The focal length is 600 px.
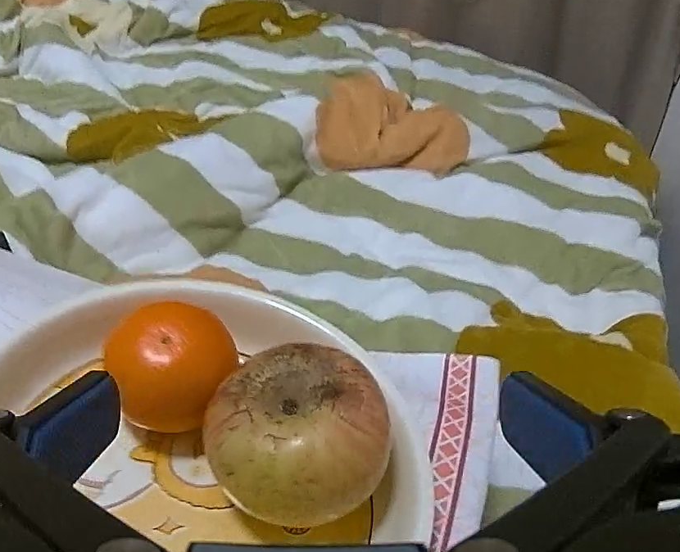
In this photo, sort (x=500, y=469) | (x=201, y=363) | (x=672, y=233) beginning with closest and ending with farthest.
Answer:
(x=201, y=363) < (x=500, y=469) < (x=672, y=233)

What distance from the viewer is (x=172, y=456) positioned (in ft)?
0.822

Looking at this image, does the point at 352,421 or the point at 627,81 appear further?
the point at 627,81

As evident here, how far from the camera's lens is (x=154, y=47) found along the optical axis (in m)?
0.988

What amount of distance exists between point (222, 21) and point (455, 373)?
35.73 inches

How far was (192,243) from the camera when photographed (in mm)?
615

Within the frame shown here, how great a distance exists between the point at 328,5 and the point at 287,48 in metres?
0.381

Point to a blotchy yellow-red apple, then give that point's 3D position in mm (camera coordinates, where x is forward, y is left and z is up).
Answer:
(297, 434), at (204, 14, -54)

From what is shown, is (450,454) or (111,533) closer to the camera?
(111,533)

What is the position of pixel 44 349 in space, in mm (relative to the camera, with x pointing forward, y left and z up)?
(255, 134, -35)

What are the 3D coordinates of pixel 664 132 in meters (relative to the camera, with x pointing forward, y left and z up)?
(1.078, -0.654, 0.275)

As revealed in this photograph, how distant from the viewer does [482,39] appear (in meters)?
1.243

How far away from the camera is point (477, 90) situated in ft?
3.226

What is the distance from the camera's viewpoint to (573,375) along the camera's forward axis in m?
0.436

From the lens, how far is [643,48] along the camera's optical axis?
1.121 metres

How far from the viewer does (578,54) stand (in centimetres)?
122.1

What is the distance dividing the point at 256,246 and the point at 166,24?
579 millimetres

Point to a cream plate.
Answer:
[2, 368]

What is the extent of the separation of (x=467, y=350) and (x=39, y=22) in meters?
0.851
